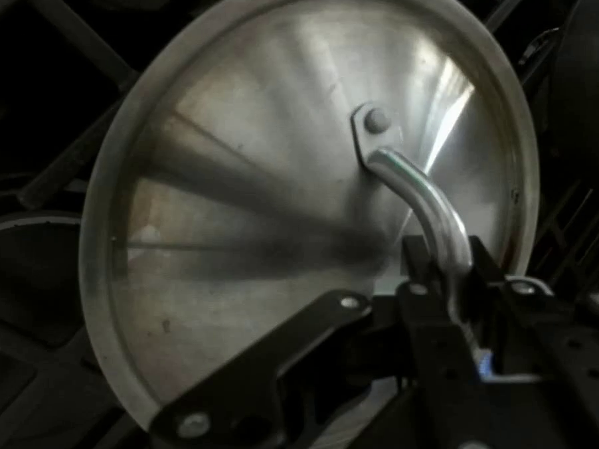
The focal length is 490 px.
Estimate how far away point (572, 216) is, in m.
0.388
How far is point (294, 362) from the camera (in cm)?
9.8
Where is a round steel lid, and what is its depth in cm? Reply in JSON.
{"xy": [243, 220], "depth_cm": 15.7}
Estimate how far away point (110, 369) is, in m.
0.148
